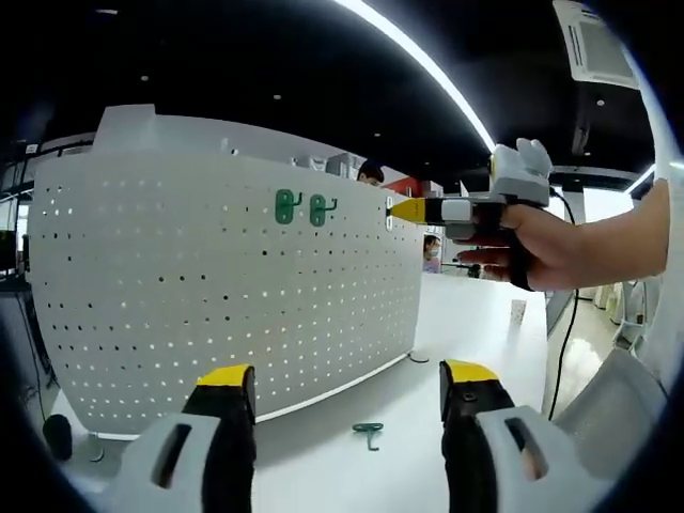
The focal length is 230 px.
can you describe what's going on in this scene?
a white panel full of holes stands on a white table, with green hooks mounted near its top and another one lying on the table. a person's hand on the right is holding a gripper device with yellow tips up to the panel. behind it there's an indoor space with a dark ceiling, a curved strip light and a couple of people.
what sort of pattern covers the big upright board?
a grid of small round holes
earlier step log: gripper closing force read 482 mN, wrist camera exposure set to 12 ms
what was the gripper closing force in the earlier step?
the gripper closing force was 482 mN.
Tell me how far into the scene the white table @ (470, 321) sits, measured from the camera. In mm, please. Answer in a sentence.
Measured from the camera, the white table @ (470, 321) is 729 mm away.
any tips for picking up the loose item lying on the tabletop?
pinch it gently by its narrow middle and lift straight up, since it's small and thin.
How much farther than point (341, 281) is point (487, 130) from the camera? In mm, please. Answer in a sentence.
Point (487, 130) sits deeper in the scene than point (341, 281), by 1893 mm.
